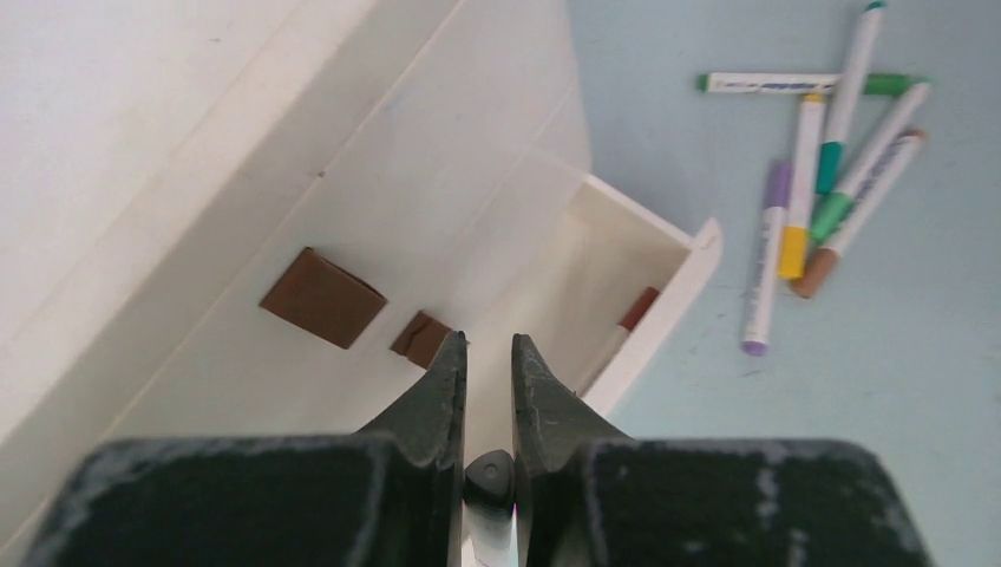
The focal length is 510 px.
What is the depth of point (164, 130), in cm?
12.7
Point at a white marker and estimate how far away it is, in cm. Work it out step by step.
Pixel: (777, 194)
Edges: (753, 354), (783, 160)
Apparent span = √((783 − 753)² + (354 − 160)²) = 196 px
Physical span ≈ 12.5 cm
Depth = focal length × physical span ÷ apparent span = 510 × 12.5 ÷ 196 = 32.5 cm
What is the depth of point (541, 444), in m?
0.073
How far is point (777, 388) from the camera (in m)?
0.292
